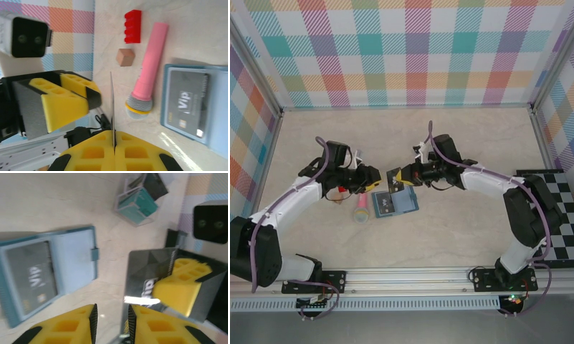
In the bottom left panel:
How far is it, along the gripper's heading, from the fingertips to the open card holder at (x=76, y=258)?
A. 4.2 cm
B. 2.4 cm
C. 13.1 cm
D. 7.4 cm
C
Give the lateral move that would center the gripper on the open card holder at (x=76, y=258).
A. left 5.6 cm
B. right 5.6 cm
A
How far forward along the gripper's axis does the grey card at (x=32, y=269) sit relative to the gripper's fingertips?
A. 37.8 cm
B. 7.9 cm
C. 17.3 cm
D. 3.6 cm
B
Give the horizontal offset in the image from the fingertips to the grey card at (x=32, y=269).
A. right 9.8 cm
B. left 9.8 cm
B
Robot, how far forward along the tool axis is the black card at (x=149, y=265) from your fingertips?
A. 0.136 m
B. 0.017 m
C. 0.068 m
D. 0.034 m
D
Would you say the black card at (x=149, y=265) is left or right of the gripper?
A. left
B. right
B
